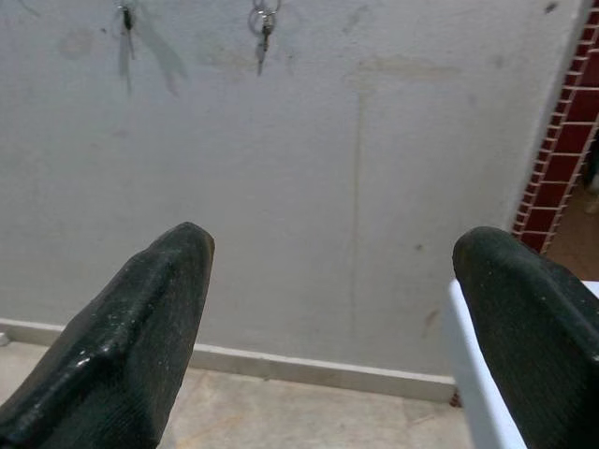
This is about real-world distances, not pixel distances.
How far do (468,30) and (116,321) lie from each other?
673 mm

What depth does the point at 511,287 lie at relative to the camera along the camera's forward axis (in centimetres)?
7.5

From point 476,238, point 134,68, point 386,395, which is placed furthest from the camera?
point 386,395

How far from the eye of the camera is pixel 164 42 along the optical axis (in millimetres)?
669

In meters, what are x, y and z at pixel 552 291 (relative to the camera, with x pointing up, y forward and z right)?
(-0.014, 0.067, 0.046)

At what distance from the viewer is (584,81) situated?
567mm

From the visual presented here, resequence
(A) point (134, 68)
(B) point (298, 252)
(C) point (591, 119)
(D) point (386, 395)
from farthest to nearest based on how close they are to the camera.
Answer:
(D) point (386, 395) → (B) point (298, 252) → (A) point (134, 68) → (C) point (591, 119)

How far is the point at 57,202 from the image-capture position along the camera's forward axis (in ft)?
2.893

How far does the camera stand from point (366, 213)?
0.773 meters

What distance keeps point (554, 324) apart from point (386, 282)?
804mm

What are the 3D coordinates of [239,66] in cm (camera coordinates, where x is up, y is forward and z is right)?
(25.9, 66.9, -10.4)

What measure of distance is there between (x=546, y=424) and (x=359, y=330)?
2.929 feet

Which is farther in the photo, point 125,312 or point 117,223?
point 117,223

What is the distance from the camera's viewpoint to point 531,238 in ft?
2.307

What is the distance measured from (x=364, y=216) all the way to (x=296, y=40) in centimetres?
35.4

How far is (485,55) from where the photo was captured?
1.965ft

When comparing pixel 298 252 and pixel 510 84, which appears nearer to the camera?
pixel 510 84

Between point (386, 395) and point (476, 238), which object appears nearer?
point (476, 238)

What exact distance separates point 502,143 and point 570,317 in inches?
27.01

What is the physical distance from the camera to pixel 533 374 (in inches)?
2.71

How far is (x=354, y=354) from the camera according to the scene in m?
0.959

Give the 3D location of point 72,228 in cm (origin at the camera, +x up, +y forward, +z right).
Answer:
(-3.5, 91.0, -54.1)

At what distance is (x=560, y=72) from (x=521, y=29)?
90 mm
